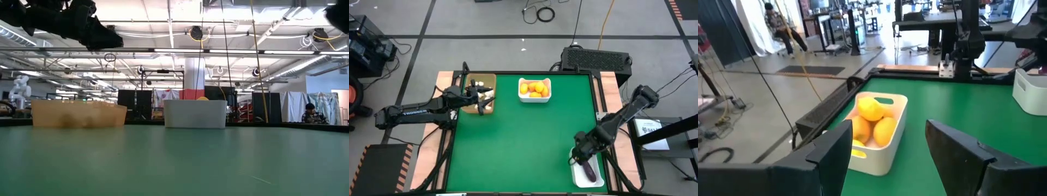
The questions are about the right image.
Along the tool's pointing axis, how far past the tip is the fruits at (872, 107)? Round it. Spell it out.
twenty-seven centimetres
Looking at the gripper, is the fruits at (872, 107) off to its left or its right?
left
